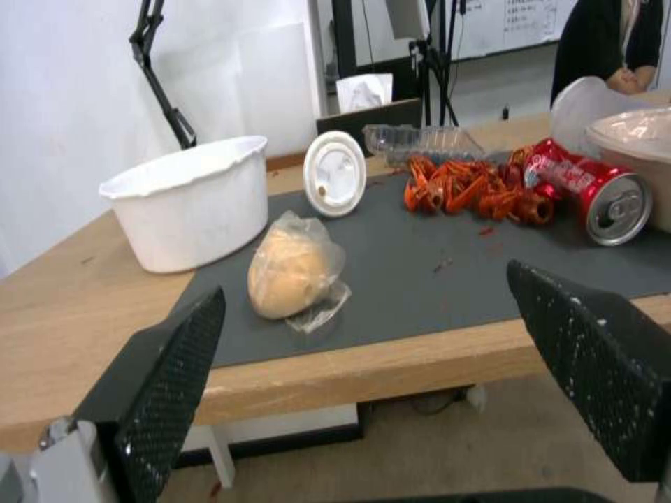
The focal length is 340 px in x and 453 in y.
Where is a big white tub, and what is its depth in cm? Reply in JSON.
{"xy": [189, 199], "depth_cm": 39.5}
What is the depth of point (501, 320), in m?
0.26
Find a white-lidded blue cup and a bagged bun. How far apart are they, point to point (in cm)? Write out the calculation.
White-lidded blue cup: at (335, 174), depth ≈ 47.1 cm
Bagged bun: at (293, 274), depth ≈ 30.0 cm
Gap across the image ≈ 10.4 cm
Depth gap = 47.1 − 30.0 = 17.1 cm
Straight-line distance = √(gap across the image² + depth gap²) = √(10.4² + 17.1²) = 20.0 cm
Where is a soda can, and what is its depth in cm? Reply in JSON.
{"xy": [594, 191], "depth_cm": 30.7}
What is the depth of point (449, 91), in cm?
269.7
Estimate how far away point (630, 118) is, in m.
0.39
